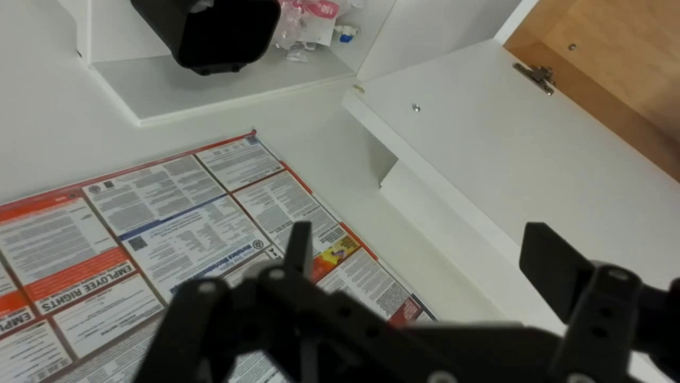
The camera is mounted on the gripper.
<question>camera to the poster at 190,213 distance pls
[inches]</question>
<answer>23.0 in.</answer>
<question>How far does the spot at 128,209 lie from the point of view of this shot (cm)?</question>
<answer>54.6 cm.</answer>
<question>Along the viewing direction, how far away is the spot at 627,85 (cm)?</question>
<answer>83.3 cm.</answer>
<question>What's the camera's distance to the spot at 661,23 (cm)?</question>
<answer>76.0 cm.</answer>
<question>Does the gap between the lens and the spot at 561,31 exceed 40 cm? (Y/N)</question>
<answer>Y.</answer>
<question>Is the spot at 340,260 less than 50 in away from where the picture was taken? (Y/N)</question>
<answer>Y.</answer>
